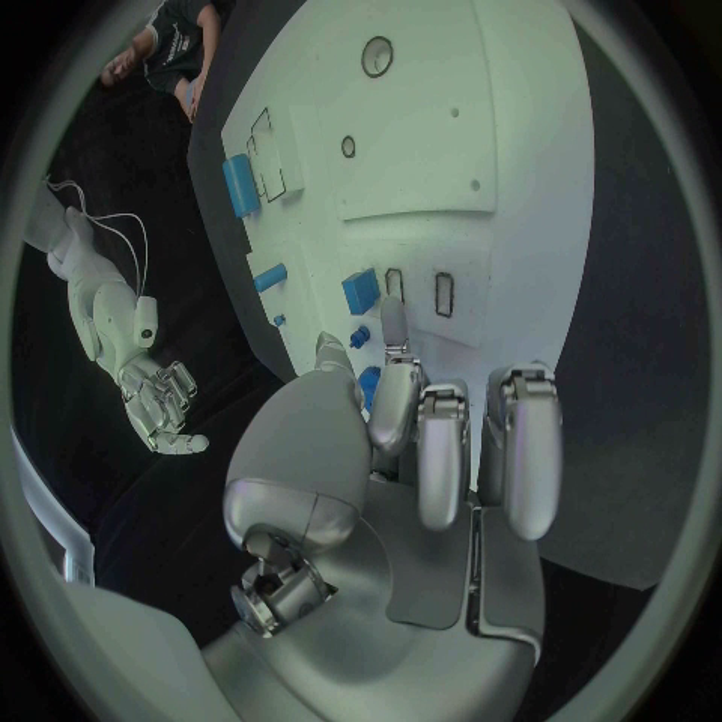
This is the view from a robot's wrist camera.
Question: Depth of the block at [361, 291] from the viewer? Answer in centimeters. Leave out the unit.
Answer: 13.7

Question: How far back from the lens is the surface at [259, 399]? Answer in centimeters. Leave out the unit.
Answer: 85.4

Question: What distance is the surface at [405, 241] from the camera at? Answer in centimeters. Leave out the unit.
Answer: 12.3

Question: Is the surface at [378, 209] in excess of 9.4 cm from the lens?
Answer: yes

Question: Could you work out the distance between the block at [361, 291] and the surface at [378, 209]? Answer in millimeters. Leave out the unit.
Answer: 46

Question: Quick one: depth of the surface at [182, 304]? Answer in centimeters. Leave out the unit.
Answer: 73.4

